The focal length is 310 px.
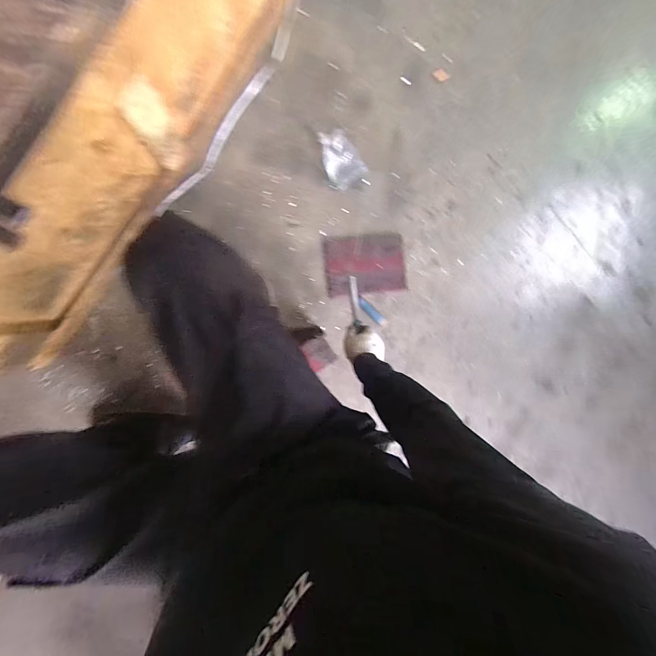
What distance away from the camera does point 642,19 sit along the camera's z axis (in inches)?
46.53

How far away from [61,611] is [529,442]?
1328mm

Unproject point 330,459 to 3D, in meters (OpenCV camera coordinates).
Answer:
(0.003, 0.157, 0.371)

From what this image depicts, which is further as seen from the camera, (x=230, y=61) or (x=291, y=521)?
(x=230, y=61)

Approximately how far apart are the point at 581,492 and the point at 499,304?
0.593 metres

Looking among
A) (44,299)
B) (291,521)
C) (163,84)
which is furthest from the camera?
(44,299)

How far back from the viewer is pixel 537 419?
0.924 metres

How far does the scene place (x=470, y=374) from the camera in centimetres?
91.5

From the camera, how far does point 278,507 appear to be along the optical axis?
352 mm

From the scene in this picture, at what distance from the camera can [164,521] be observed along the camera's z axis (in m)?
0.436

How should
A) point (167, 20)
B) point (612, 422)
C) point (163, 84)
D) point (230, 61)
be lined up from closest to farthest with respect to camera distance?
1. point (167, 20)
2. point (163, 84)
3. point (230, 61)
4. point (612, 422)

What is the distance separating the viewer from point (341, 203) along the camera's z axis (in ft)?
2.682

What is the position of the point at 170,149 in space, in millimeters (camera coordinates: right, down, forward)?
(-329, -372, 650)

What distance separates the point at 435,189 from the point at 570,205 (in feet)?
1.429

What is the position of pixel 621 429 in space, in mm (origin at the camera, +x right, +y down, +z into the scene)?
(826, 284, 876)

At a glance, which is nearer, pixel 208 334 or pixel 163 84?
pixel 208 334

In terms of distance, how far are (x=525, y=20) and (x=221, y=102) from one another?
0.903 meters

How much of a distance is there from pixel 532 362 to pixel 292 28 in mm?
1079

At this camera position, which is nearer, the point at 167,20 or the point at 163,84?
the point at 167,20

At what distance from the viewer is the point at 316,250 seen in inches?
32.82

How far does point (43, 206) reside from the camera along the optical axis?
0.461 m

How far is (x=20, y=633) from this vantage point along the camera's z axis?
764 millimetres

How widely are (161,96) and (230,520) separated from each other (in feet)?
2.215
